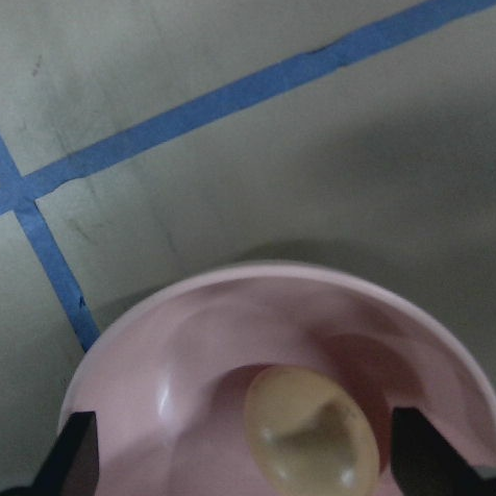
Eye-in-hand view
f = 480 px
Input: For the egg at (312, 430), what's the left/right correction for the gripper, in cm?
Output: right: 2.5
